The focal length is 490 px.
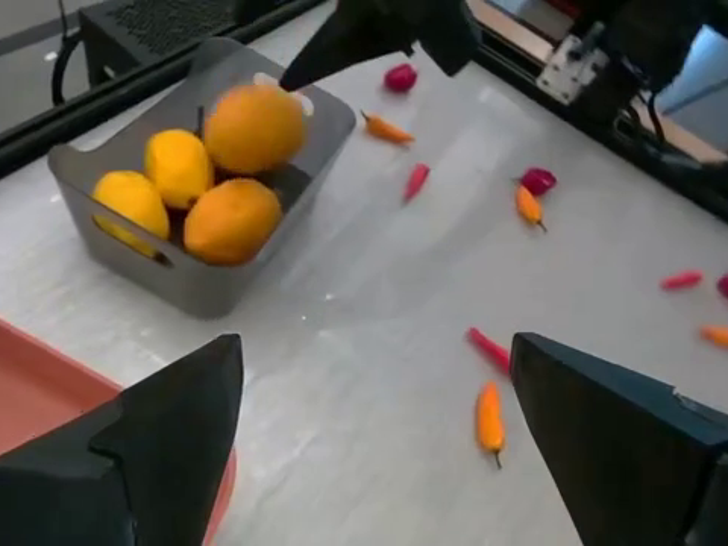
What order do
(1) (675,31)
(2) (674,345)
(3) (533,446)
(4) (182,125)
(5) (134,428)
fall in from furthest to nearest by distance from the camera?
(1) (675,31) → (2) (674,345) → (4) (182,125) → (3) (533,446) → (5) (134,428)

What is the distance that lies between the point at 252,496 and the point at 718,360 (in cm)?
46.2

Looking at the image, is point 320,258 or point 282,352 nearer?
point 282,352

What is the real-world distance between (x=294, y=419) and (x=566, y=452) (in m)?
0.26

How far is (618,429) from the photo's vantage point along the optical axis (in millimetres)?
75

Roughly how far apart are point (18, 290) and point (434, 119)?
44.0 cm

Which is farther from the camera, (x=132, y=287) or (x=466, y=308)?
(x=466, y=308)

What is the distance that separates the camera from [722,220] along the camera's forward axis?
25.52 inches

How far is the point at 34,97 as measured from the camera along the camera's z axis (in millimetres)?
1448

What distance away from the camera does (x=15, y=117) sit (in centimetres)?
138.3

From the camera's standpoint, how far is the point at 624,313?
1.602ft

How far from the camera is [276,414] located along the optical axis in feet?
1.05

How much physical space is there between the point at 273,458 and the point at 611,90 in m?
0.59

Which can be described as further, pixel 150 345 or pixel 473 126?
pixel 473 126

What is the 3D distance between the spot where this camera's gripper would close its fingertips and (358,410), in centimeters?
24.4

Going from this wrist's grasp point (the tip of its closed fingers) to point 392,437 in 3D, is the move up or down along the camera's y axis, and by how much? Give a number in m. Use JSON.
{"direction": "down", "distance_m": 0.093}

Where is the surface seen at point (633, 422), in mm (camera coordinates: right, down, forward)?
(38, 21, 72)

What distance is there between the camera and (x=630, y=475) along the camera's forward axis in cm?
7.3

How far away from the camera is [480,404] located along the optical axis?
371 mm

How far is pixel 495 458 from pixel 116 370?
267 mm

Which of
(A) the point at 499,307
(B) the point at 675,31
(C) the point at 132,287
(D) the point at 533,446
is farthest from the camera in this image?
(B) the point at 675,31

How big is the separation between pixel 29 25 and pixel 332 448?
78.47 inches

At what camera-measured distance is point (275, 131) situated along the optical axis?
1.185 feet

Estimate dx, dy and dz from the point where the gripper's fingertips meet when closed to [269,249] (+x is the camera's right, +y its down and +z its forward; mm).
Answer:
(-67, -36, 219)

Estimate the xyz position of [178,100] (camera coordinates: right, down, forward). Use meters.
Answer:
(-0.149, -0.138, 0.383)

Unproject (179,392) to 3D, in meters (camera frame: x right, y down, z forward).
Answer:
(-0.029, 0.019, 0.075)

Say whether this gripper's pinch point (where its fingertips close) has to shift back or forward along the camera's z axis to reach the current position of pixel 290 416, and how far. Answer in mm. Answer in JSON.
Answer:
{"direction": "forward", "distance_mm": 212}
